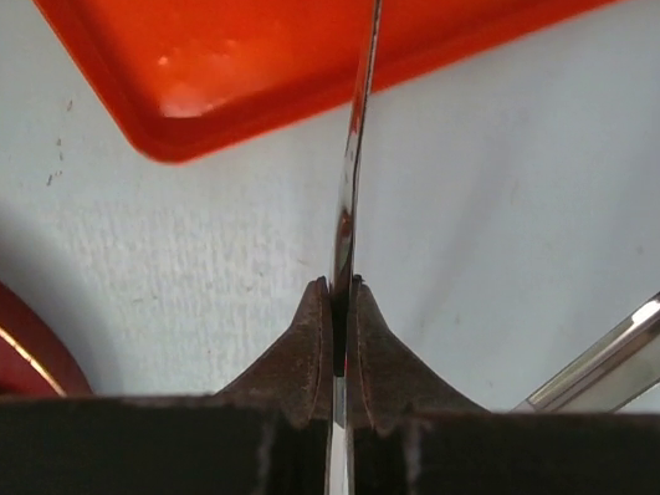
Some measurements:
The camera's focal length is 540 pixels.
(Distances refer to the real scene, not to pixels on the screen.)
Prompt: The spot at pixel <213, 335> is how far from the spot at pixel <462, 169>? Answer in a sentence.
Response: The Euclidean distance from the spot at pixel <462, 169> to the spot at pixel <213, 335> measures 131 millimeters.

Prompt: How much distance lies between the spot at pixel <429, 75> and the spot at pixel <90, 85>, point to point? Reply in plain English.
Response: Straight-line distance, the spot at pixel <429, 75> to the spot at pixel <90, 85>: 113 millimeters.

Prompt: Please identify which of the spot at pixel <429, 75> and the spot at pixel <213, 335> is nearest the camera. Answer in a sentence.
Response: Out of the spot at pixel <429, 75> and the spot at pixel <213, 335>, closest to the camera is the spot at pixel <429, 75>.

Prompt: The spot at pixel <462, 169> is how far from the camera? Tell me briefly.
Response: The depth of the spot at pixel <462, 169> is 207 millimeters.

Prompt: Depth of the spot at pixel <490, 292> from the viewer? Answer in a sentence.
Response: The range from the camera to the spot at pixel <490, 292> is 239 millimeters.

